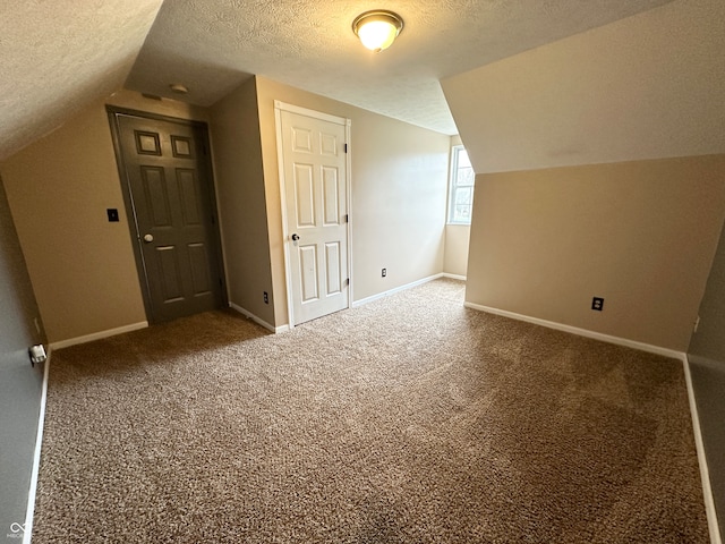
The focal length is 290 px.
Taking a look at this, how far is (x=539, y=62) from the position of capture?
6.36 ft

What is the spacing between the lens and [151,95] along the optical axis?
2.63m

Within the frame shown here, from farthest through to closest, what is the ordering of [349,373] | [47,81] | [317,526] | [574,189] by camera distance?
[574,189] > [349,373] > [47,81] > [317,526]

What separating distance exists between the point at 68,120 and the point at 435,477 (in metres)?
3.53

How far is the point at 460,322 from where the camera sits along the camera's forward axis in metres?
3.01

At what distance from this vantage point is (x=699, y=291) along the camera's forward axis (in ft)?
6.99

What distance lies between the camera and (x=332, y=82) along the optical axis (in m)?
2.43

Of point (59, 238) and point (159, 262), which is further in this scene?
point (159, 262)

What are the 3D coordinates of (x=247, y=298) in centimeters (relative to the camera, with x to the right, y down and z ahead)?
(-124, 29, 314)

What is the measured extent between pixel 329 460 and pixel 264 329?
172cm

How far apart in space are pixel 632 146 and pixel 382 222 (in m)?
2.29

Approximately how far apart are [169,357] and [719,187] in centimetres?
420

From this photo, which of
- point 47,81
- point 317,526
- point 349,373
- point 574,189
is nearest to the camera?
point 317,526

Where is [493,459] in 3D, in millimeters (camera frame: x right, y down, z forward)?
(622, 892, 1389)

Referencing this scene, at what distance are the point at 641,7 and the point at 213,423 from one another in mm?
3123

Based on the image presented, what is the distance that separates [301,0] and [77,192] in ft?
7.75

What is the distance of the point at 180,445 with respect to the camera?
58.5 inches

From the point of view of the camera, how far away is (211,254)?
327 centimetres

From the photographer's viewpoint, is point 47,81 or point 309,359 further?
point 309,359

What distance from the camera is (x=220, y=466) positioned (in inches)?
53.9

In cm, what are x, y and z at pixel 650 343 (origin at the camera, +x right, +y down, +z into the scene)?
(234, 58, 237)

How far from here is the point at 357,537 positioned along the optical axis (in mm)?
1069

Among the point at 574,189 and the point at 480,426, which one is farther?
the point at 574,189
